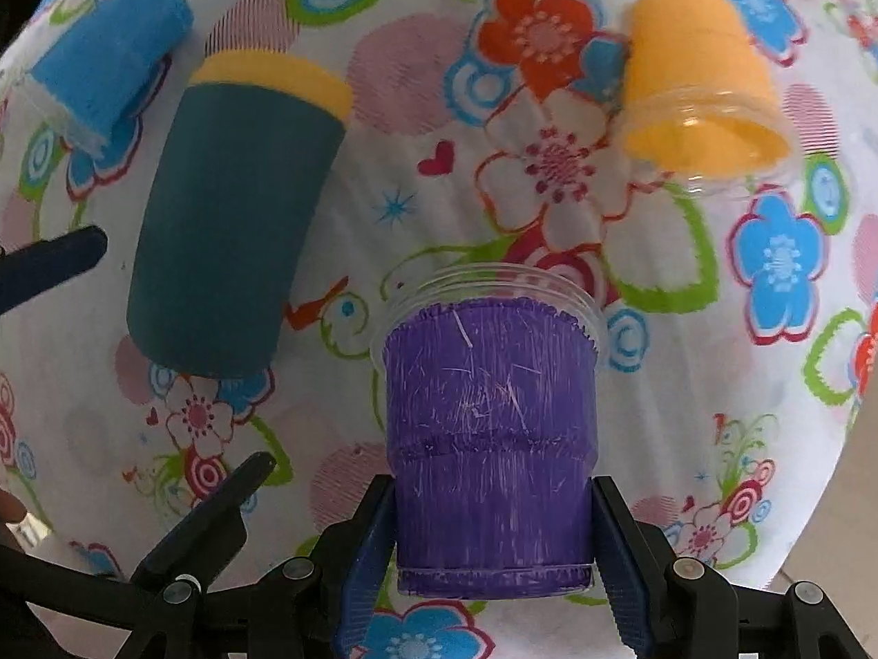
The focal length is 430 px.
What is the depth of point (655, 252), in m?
0.17
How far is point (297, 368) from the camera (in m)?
0.17
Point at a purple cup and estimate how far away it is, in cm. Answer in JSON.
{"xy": [489, 355], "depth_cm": 9.9}
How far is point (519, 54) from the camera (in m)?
0.14
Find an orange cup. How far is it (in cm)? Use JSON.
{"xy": [700, 99], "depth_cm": 10.4}
